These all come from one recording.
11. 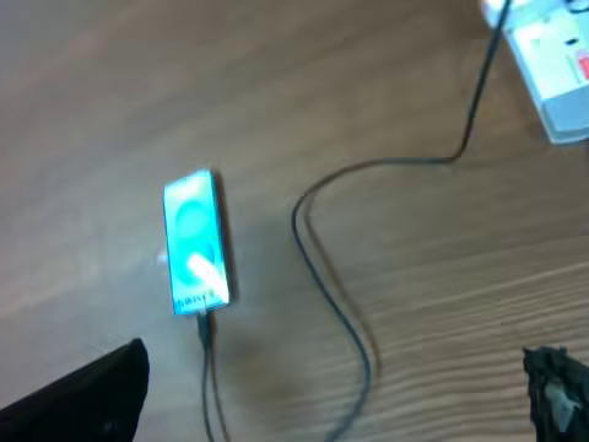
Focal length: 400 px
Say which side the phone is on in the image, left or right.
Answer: Left
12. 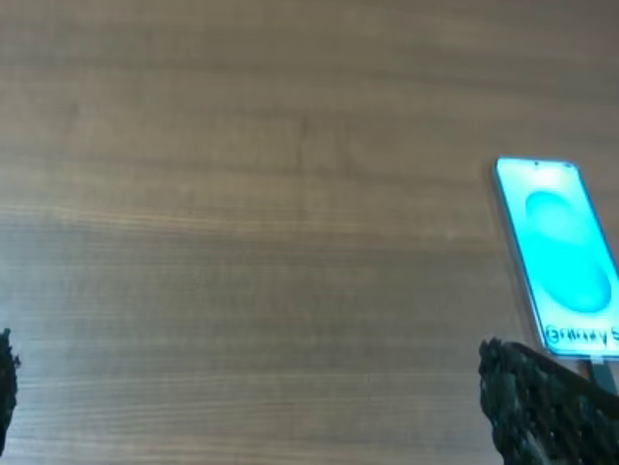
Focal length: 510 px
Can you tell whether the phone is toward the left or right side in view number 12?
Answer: Right
